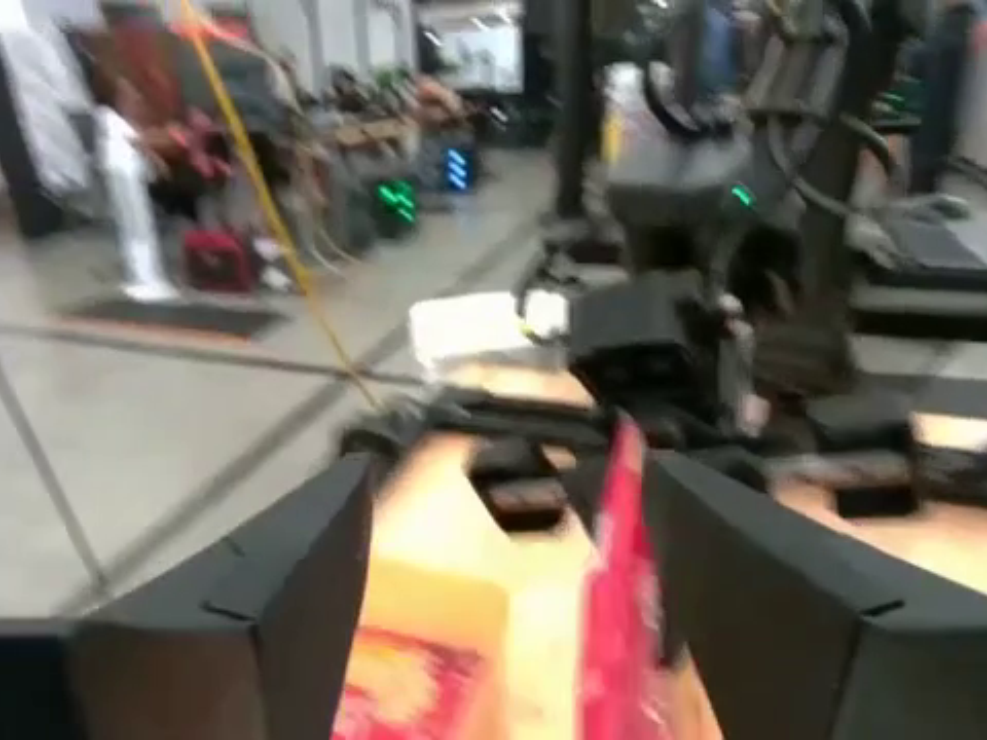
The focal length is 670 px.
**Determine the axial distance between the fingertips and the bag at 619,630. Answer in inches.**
2.1 inches

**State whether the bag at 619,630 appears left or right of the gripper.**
right

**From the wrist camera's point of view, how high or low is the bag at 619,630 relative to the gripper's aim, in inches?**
2.9 inches down

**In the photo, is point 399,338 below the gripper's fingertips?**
no

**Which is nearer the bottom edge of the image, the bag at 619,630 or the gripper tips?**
the bag at 619,630

